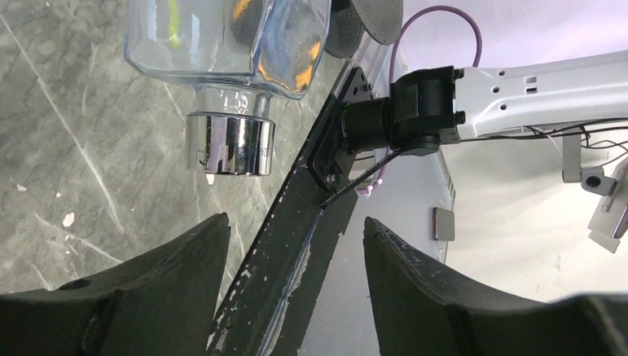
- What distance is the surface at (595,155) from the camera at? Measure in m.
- Its depth is about 0.731 m.
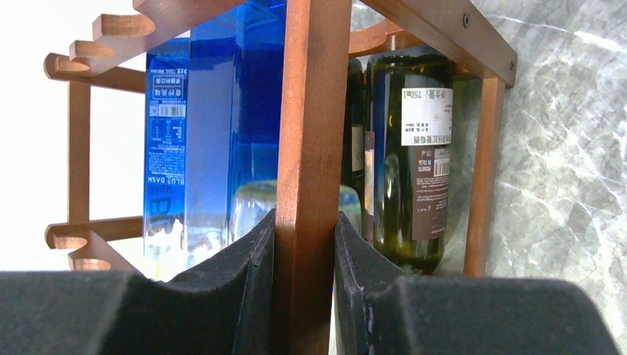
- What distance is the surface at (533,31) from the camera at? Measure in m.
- Its depth is about 0.270 m.
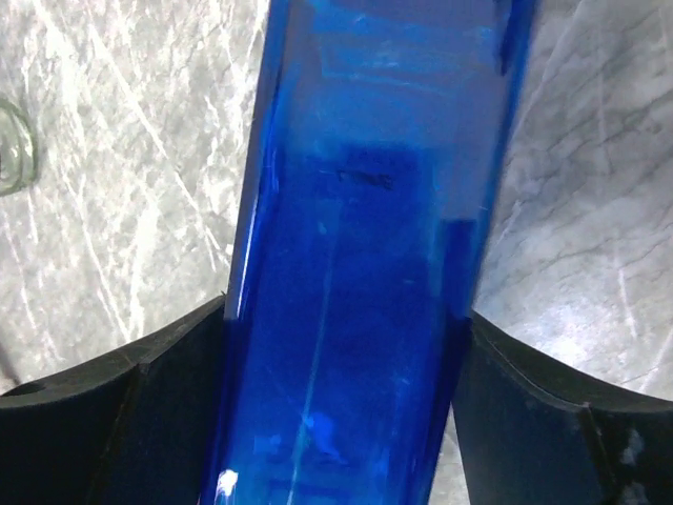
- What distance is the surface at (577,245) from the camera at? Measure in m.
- Its depth is about 0.192 m.
